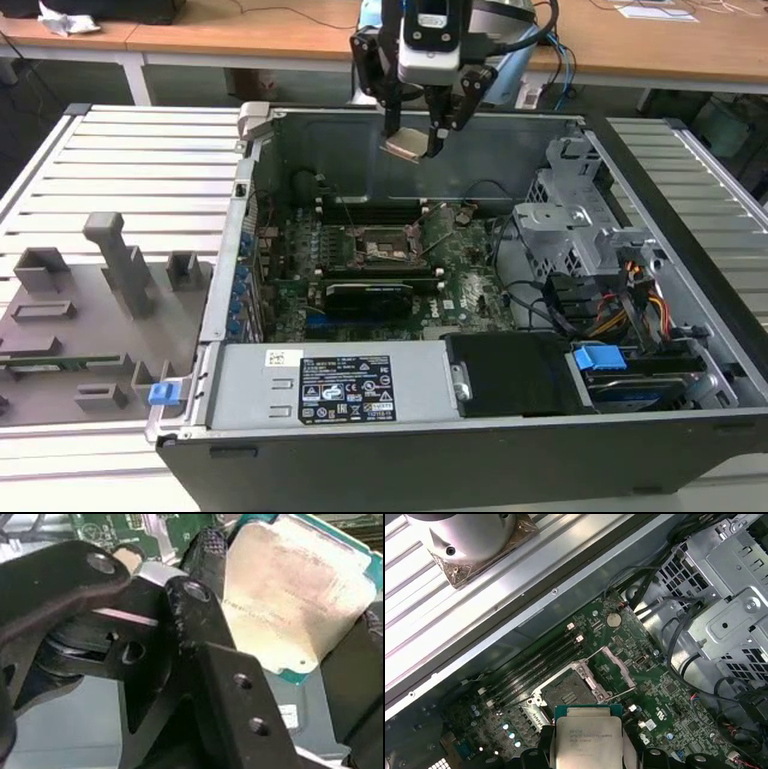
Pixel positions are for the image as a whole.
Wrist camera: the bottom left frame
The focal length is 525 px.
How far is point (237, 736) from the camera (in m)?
0.074
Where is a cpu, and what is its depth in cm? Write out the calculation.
Pixel: (280, 573)
Edge pixels: (225, 554), (351, 627)
Apparent size = sqrt((351 - 225)^2 + (627 - 554)^2) = 146 px
Physical size ≈ 4.1 cm
Depth = focal length * physical size / apparent size = 525 * 4.1 / 146 = 14.7 cm
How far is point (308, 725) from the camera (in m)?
0.260
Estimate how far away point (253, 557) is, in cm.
13.7
